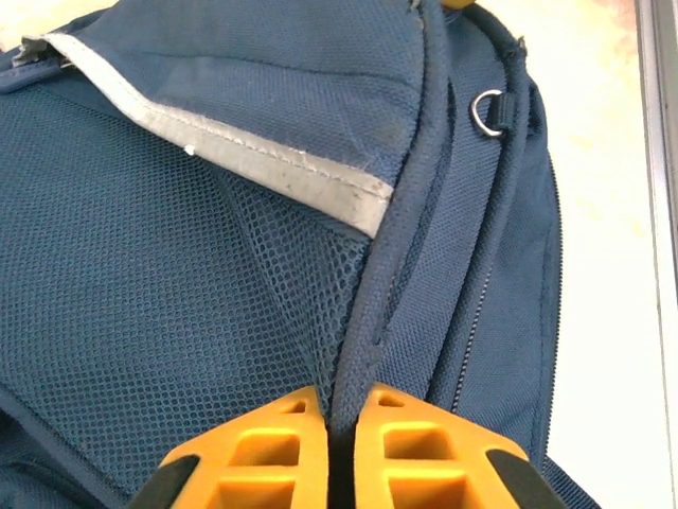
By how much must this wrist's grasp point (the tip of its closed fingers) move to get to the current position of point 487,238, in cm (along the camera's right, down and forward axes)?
(3.9, -3.8, 1.3)

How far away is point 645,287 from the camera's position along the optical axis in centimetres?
23.1

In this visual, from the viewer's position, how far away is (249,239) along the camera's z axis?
9.7cm

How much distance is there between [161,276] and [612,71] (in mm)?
341

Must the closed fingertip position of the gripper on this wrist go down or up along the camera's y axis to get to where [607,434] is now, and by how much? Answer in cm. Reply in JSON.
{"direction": "down", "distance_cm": 5.5}

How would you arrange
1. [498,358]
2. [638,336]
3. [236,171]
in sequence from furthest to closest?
[638,336] > [498,358] > [236,171]

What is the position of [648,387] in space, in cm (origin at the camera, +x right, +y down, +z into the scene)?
(16.0, 6.9, 20.8)

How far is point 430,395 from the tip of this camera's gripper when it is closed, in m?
0.025

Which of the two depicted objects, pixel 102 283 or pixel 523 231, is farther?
pixel 523 231

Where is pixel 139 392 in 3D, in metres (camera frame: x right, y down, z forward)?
(-0.055, 0.039, 0.115)

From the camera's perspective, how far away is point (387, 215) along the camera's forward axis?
0.069 m

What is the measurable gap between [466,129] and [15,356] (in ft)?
0.469

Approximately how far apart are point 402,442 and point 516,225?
0.105 metres

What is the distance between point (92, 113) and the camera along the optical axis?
0.158 metres

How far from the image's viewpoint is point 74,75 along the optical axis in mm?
173

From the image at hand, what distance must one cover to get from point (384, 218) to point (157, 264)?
8.4 centimetres

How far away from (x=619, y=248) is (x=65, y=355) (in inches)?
10.89

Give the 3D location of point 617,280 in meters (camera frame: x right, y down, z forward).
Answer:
(0.160, 0.016, 0.232)

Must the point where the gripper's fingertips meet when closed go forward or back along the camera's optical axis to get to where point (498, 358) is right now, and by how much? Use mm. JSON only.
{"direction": "forward", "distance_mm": 52}

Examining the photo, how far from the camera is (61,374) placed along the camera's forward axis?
12.0 cm

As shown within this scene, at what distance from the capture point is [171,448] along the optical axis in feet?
0.359

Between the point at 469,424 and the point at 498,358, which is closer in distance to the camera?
the point at 469,424

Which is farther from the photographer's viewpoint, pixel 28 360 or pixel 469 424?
pixel 28 360

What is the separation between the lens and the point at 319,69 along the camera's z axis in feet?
0.285

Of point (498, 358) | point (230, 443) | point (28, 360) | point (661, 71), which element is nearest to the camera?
point (230, 443)

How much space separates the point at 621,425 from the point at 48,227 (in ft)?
0.860

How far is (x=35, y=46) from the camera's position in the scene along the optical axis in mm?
172
